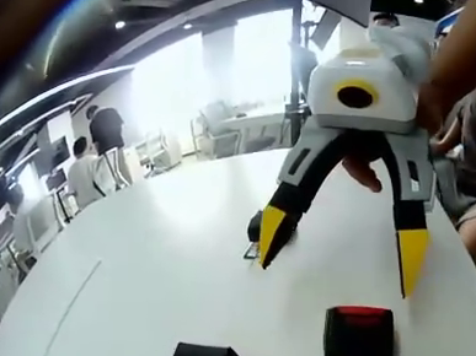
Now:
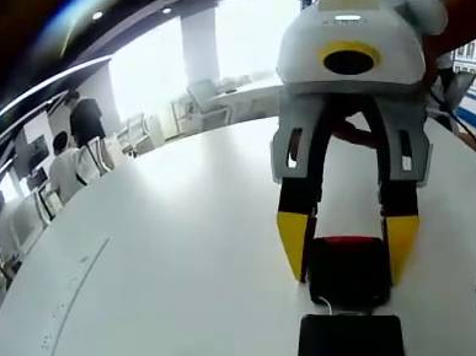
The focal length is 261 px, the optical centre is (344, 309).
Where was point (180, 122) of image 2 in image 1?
[197, 139]
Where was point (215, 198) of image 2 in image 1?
[175, 235]
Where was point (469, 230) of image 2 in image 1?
[357, 265]
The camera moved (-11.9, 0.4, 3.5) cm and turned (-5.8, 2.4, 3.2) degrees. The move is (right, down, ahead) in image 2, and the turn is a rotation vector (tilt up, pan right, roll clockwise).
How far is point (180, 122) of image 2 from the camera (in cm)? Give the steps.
Match in image 1: (197, 139)
Lens distortion: too large to triangulate
Estimated depth ≈ 274.8 cm
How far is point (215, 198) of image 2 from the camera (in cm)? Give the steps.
Match in image 1: (175, 235)
Lens distortion: too large to triangulate
Estimated depth ≈ 25.6 cm
